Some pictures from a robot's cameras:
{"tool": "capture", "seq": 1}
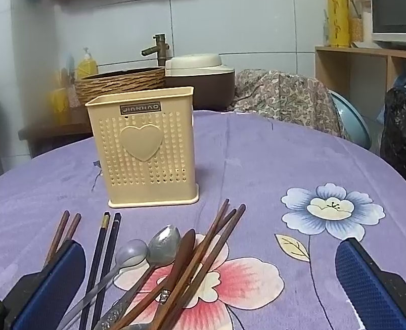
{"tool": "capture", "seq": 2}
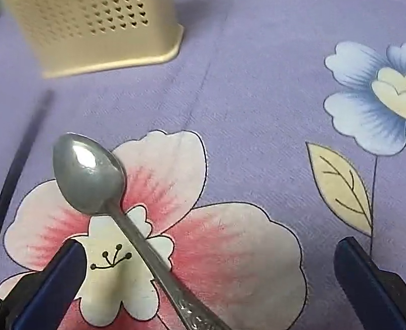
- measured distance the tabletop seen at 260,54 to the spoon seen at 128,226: 16 cm
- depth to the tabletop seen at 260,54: 23 cm
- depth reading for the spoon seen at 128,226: 15 cm
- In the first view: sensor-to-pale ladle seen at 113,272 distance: 31 cm
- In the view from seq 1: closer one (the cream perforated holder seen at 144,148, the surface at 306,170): the cream perforated holder seen at 144,148
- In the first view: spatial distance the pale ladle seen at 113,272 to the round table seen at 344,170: 39 cm
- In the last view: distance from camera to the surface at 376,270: 8 cm
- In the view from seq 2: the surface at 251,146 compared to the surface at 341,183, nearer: the surface at 341,183
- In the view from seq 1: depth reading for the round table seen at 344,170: 49 cm
